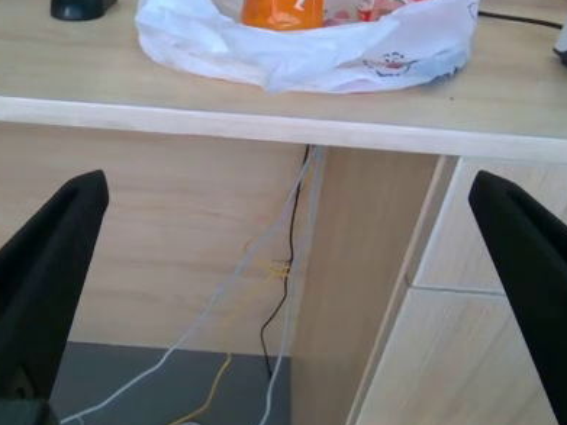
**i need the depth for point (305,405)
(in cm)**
89.4cm

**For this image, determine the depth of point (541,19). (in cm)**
56.7cm

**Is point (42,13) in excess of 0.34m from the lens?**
yes

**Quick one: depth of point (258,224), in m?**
0.939m

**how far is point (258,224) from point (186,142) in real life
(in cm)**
21.7cm

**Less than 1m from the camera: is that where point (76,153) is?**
yes

